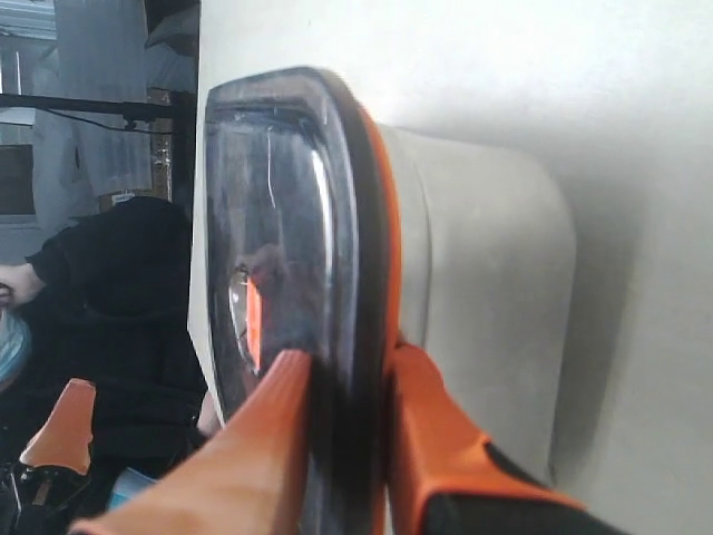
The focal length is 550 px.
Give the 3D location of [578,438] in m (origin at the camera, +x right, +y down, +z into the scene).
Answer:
(0.073, 0.063, 0.181)

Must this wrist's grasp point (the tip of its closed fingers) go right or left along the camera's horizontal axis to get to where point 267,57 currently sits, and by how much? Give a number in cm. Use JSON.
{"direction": "left", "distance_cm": 8.4}

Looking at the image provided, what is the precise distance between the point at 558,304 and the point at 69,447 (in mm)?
488

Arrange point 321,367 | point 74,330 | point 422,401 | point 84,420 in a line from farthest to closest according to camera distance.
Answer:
point 74,330, point 84,420, point 321,367, point 422,401

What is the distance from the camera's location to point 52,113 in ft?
6.54

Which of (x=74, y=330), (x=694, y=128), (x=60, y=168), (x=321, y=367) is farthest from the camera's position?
(x=60, y=168)

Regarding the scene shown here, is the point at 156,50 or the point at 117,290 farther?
the point at 156,50

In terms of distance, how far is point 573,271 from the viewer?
17.4cm

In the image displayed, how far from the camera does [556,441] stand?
0.19 meters

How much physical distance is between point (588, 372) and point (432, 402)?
112mm

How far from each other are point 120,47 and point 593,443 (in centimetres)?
248.6

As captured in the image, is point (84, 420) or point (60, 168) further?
point (60, 168)

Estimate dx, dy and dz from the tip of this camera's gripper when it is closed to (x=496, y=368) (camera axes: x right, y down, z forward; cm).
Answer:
(4.1, 0.4, 3.8)

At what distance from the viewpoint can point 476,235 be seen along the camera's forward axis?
14.9 cm

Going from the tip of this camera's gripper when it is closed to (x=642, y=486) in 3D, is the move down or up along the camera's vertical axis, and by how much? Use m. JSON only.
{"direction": "down", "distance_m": 0.038}

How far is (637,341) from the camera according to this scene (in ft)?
0.53

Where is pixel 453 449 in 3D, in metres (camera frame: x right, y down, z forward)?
(0.013, 0.026, 0.071)

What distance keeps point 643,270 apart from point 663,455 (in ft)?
0.17

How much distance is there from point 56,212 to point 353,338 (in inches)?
94.70

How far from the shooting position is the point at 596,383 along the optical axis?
0.573ft

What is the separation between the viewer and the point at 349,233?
97 mm

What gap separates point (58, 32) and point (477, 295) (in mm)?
2538

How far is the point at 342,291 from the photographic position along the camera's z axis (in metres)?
0.10

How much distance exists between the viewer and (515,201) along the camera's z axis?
6.40 inches

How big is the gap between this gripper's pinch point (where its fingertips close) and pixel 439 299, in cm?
3.7

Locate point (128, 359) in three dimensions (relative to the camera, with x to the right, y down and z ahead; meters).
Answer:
(-0.425, 0.216, 1.041)

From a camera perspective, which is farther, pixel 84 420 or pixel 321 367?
pixel 84 420
